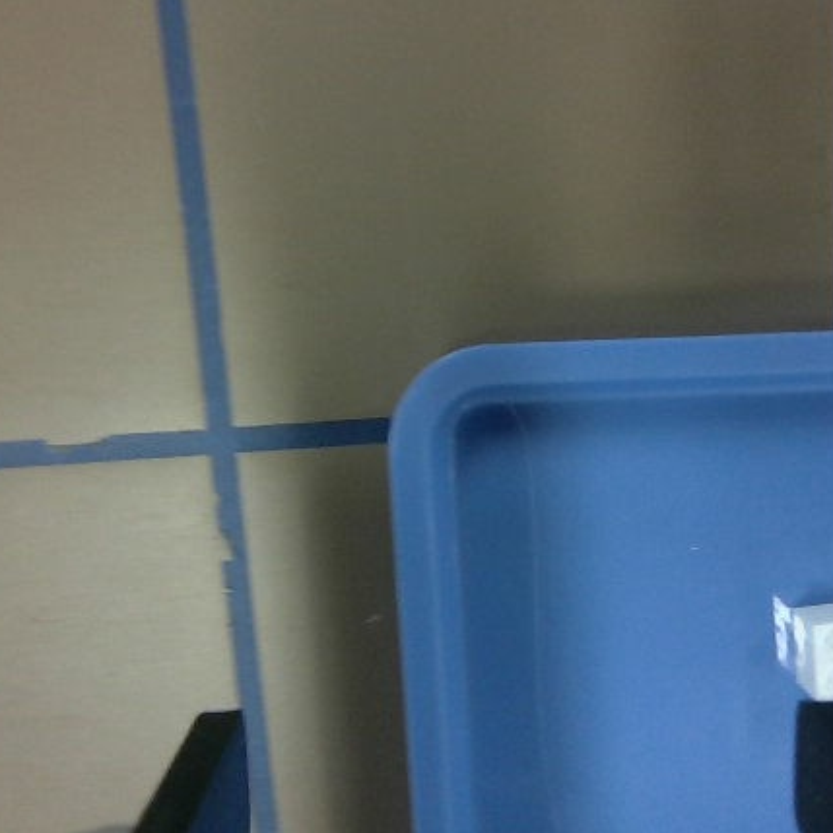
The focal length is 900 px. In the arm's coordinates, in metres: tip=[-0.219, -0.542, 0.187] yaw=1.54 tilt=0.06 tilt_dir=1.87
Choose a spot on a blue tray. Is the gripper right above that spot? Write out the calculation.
Blue tray: pixel (608, 505)
Spot straight below the gripper: (453, 516)
Gap right in the image ≈ 0.061 m
Gap up in the image ≈ 0.000 m
Image right, in the arm's axes = (cos(yaw), sin(yaw)) = (cos(1.54), sin(1.54)) = (0.031, 1.000)
Image up, in the arm's axes = (-sin(yaw), cos(yaw)) = (-1.000, 0.031)
Move = gap right × image right + gap up × image up = 0.061 × (0.031, 1.000) + 0.000 × (-1.000, 0.031) = (0.002, 0.061) m
New position = tip + move = (-0.219, -0.542) + (0.002, 0.061) = (-0.217, -0.481) m
Length of the move = √(0.002² + 0.061²) = 0.061 m
Lined up (within 0.02 m)? 0.061 ≥ 0.02, so no
